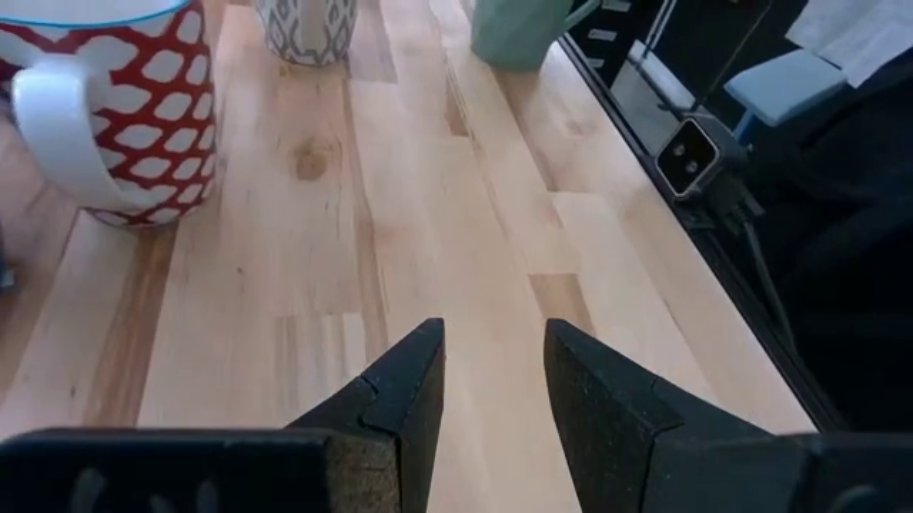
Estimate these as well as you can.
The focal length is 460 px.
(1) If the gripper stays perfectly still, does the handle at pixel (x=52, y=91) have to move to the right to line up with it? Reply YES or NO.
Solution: YES.
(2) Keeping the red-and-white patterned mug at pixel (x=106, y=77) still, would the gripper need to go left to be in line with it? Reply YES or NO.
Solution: YES.
